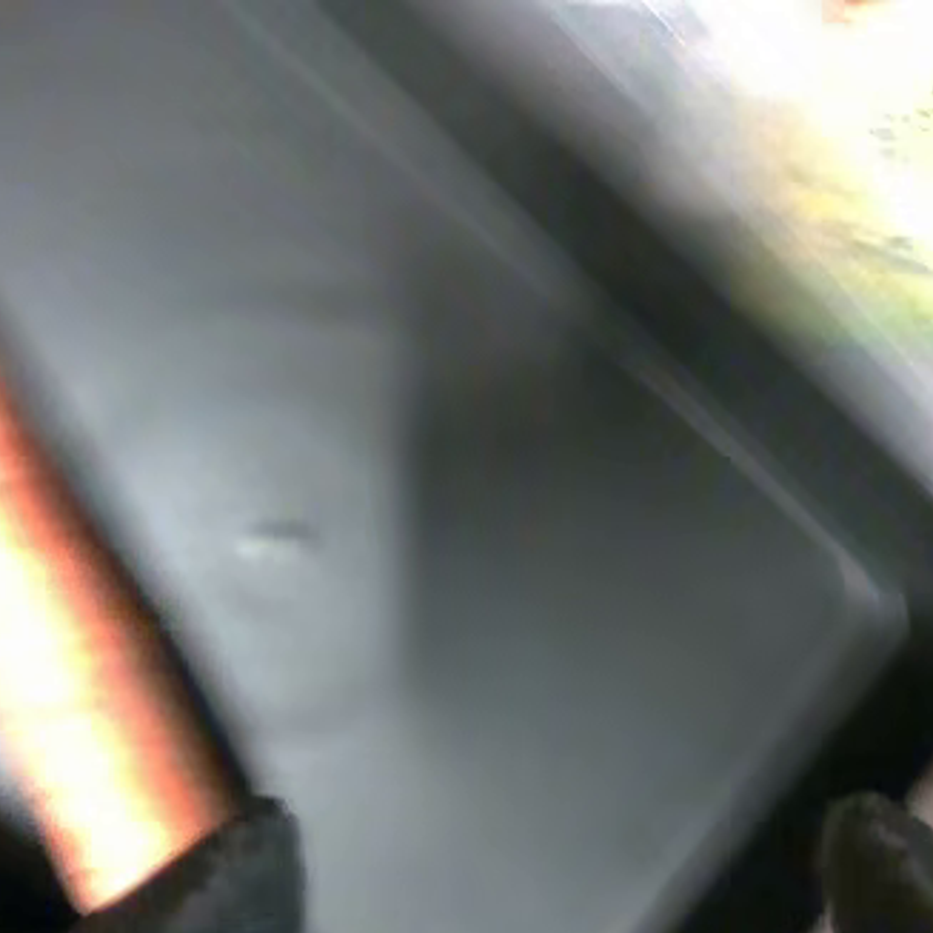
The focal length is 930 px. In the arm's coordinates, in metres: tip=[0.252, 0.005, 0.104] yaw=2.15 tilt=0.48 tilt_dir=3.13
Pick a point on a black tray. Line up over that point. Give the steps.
Black tray: at (577, 600)
Where the gripper would land: (407, 640)
Error right in the image ≈ 0.038 m
Error up in the image ≈ 0.007 m
Image right, in the arm's axes = (cos(yaw), sin(yaw)) = (cos(2.15), sin(2.15)) = (-0.547, 0.837)
Image up, in the arm's axes = (-sin(yaw), cos(yaw)) = (-0.837, -0.547)
Move = error right * image right + error up * image up = 0.038 * (-0.547, 0.837) + 0.007 * (-0.837, -0.547) = (-0.027, 0.028) m
New position = tip + move = (0.252, 0.005) + (-0.027, 0.028) = (0.225, 0.033) m
Length of the move = sqrt((-0.027)^2 + 0.028^2) = 0.039 m
Lined up before the move (within 0.02 m)? 0.039 >= 0.02, so no
